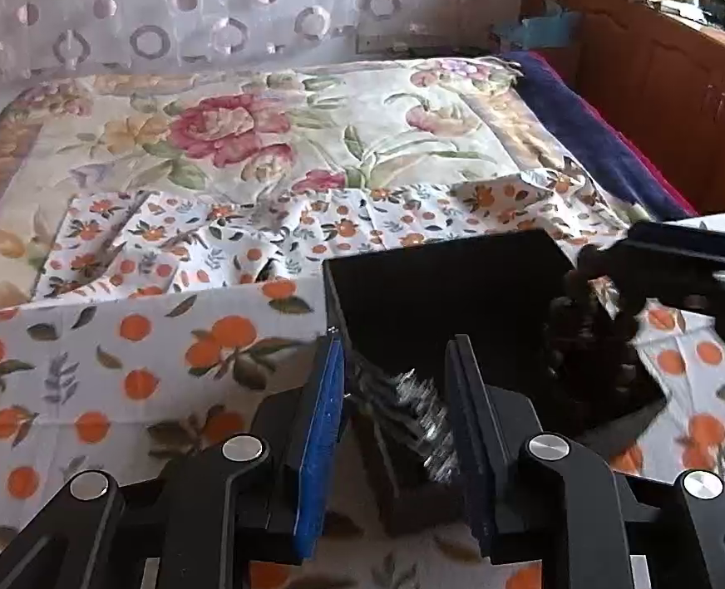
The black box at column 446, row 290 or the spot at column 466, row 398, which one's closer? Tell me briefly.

The spot at column 466, row 398 is in front.

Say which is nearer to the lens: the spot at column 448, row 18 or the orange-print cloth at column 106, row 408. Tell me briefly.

The orange-print cloth at column 106, row 408 is the nearer one.

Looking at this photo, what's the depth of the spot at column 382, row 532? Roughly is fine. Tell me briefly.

The depth is 213 mm.

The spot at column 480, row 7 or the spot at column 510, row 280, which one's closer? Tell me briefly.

Should be the spot at column 510, row 280.

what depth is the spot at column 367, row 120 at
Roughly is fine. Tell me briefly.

The camera is 1032 mm from the spot at column 367, row 120.

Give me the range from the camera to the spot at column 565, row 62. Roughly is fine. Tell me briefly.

Depth: 1662 mm.

